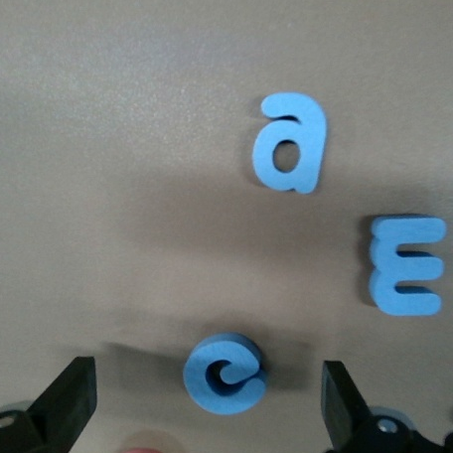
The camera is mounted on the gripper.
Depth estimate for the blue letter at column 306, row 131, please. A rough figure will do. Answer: 13 cm
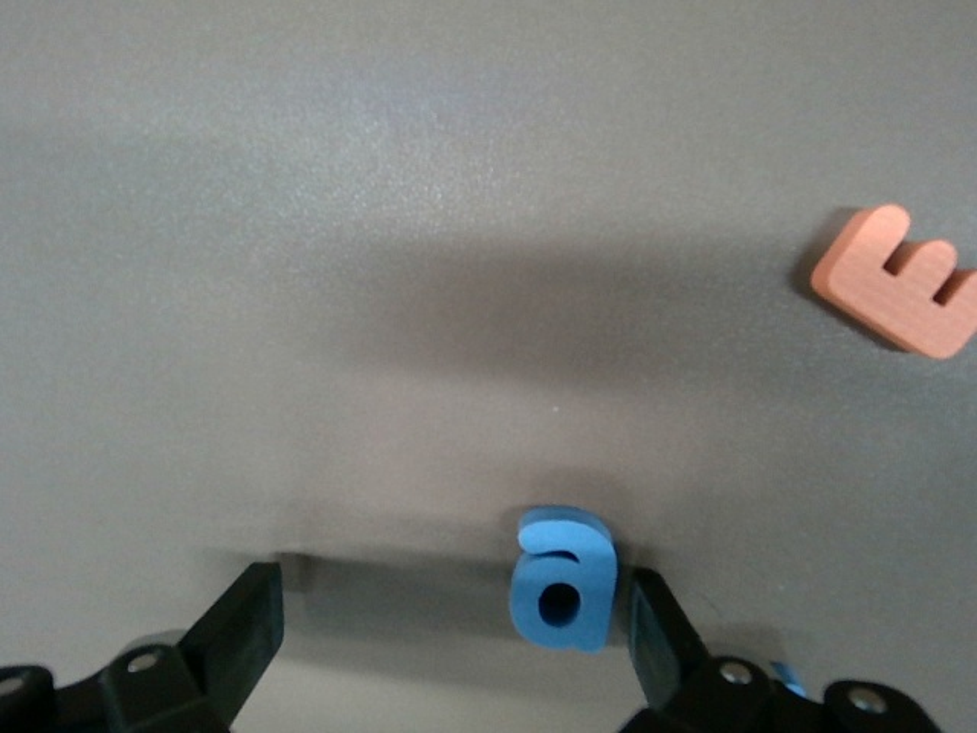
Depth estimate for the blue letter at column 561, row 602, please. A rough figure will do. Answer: 14 cm
